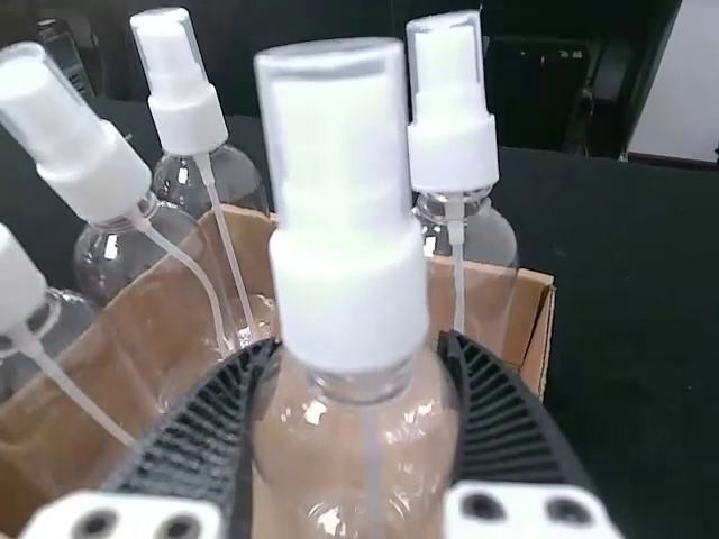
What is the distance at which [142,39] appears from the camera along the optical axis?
0.510 feet

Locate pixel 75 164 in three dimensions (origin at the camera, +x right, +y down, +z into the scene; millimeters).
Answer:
(-68, -25, 126)

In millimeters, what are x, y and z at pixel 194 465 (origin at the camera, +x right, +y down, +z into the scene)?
(-27, 34, 88)

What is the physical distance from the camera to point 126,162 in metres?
0.136

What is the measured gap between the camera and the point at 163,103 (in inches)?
6.44

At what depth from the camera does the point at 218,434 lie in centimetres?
9.4

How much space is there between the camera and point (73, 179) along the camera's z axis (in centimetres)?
12.7

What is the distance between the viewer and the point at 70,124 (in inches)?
4.83

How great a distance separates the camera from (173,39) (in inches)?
6.09

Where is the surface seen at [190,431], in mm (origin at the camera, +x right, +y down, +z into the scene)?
(-29, 30, 94)

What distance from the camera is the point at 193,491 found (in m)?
0.083

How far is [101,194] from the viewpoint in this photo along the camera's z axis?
0.434 ft

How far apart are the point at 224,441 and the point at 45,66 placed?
0.096 m
